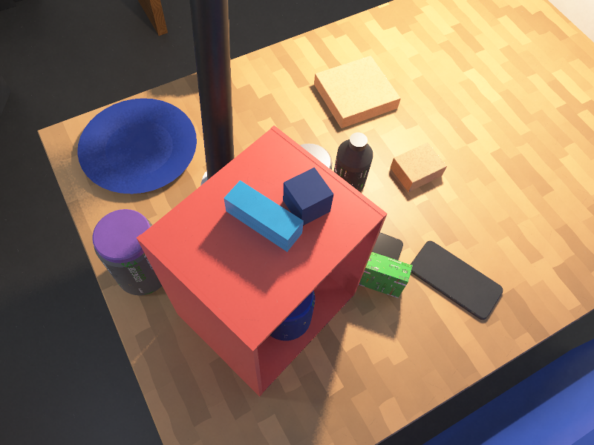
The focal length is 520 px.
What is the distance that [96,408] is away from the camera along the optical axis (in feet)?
5.292

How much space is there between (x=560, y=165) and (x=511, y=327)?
1.201 ft

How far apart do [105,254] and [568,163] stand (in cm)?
87.1

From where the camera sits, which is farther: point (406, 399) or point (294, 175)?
point (406, 399)

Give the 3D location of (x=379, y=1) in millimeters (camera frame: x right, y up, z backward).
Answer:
(402, 1075, -2521)

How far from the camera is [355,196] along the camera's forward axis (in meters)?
0.634

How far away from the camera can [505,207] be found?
3.186ft

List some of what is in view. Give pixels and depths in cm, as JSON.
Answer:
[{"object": "block", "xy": [263, 215], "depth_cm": 58.1}, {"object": "box", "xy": [386, 275], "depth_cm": 81.9}, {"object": "plate", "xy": [136, 145], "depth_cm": 99.8}, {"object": "jar", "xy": [125, 251], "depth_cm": 74.2}]

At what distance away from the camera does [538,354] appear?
174.5 centimetres

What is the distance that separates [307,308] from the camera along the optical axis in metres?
0.743

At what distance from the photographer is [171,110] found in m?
1.028

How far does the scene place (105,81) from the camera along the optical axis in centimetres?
222.0

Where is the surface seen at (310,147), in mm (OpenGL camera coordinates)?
(26, 141, -975)

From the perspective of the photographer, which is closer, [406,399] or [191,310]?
[191,310]

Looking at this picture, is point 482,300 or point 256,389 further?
point 482,300

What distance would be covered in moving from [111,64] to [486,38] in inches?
65.90

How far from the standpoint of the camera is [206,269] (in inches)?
22.92

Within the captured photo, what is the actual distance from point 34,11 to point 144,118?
181.6cm
